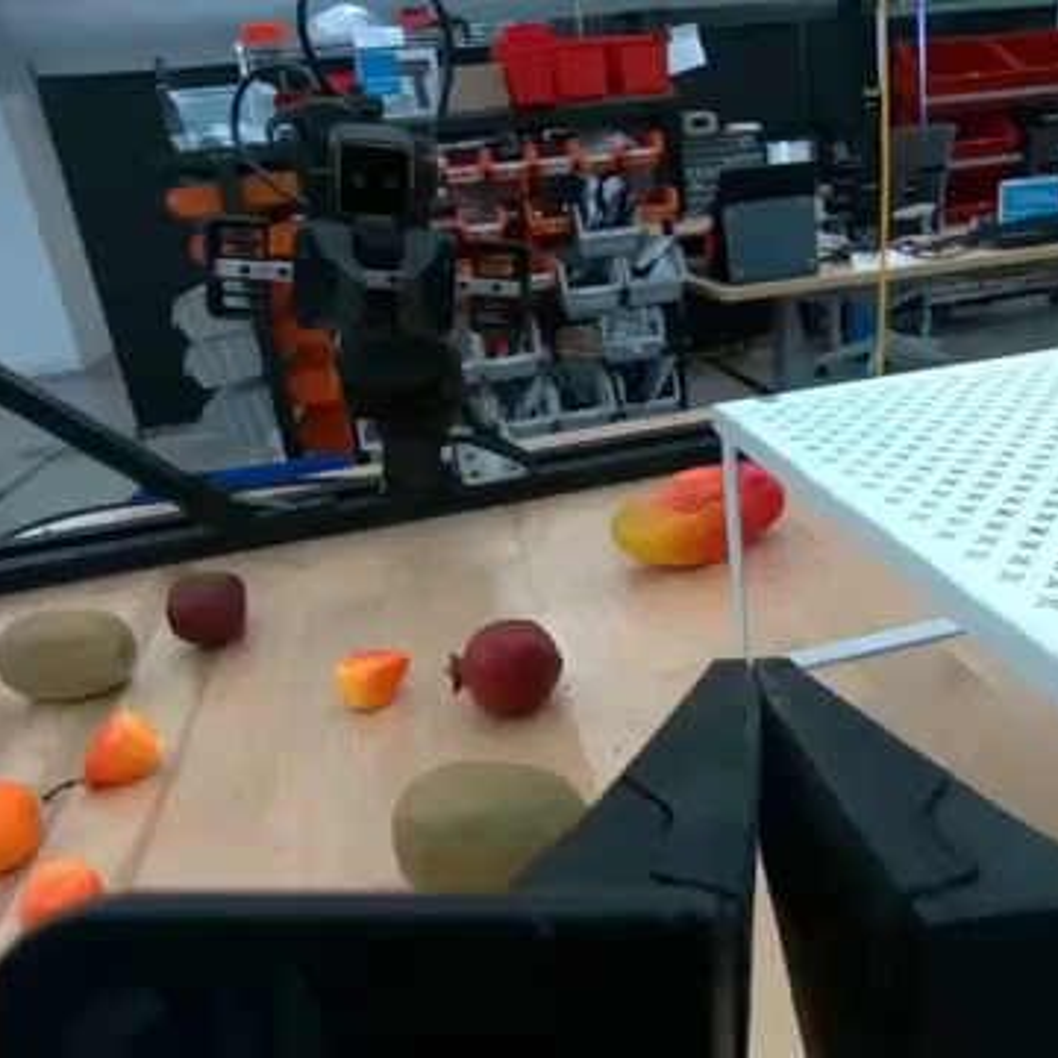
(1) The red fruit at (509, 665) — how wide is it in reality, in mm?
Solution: About 46 mm, judging by the image.
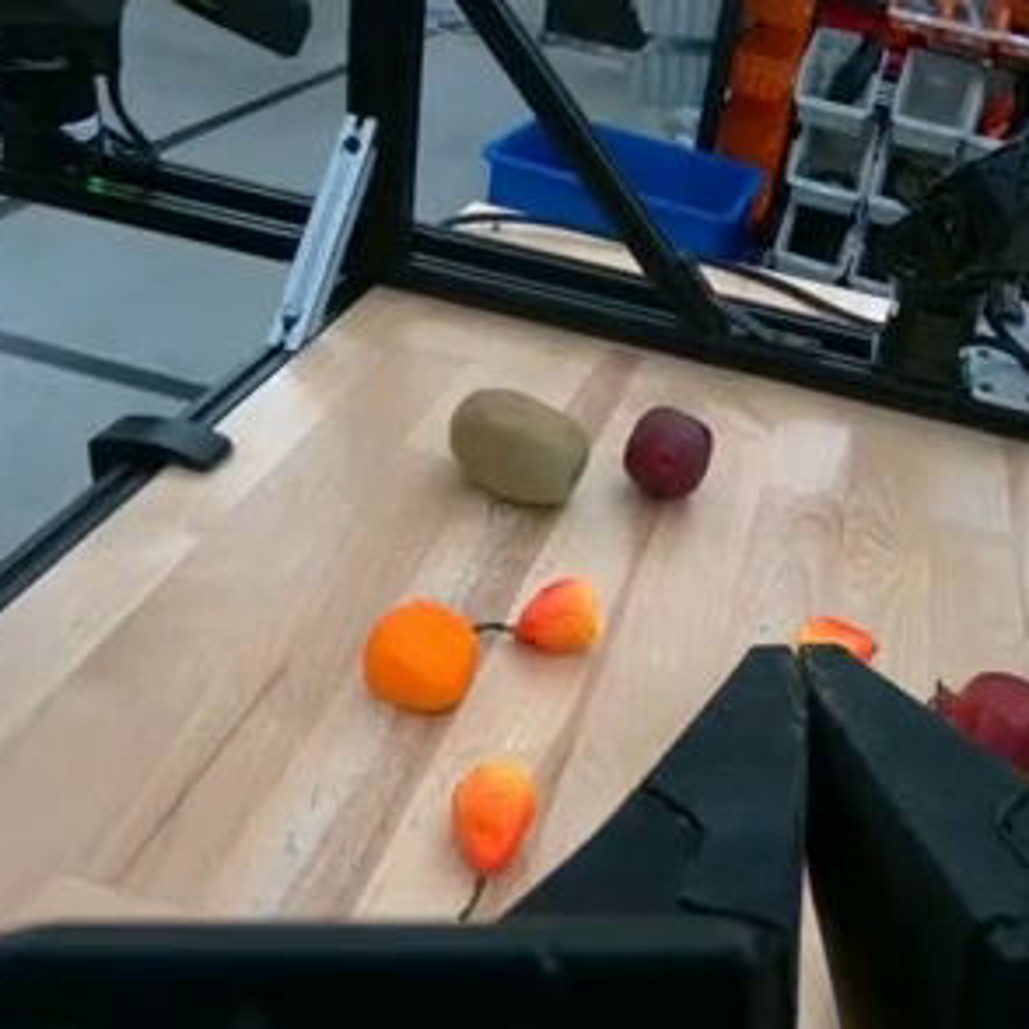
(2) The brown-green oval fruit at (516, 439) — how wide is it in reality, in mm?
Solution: About 48 mm, judging by the image.
